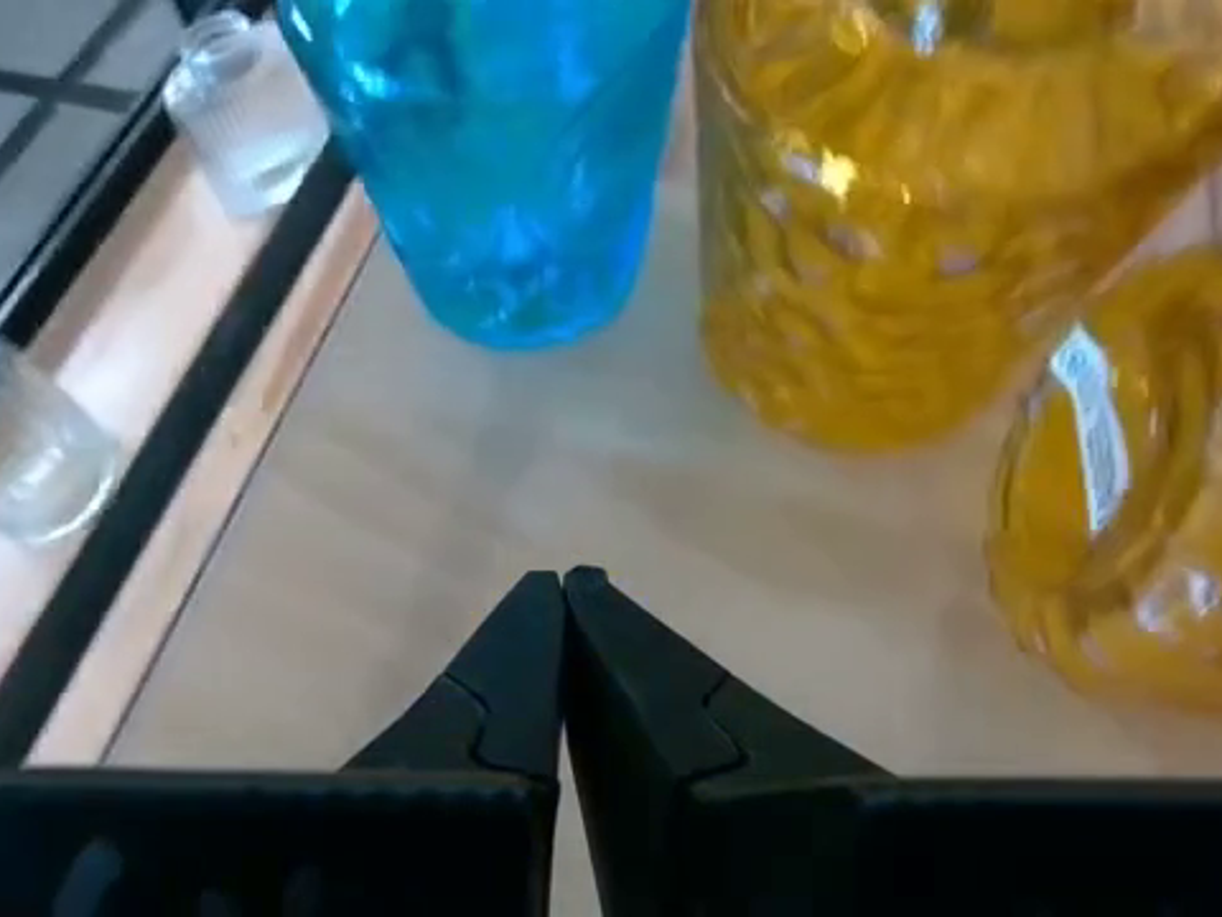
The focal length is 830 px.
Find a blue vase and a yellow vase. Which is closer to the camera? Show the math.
Blue vase: pixel (495, 98), depth ≈ 12.8 cm
Yellow vase: pixel (1144, 526), depth ≈ 10.4 cm
Comparison: 10.4 < 12.8
Closer to the camera: yellow vase
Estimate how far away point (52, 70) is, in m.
1.974
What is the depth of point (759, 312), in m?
0.147
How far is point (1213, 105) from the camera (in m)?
0.100
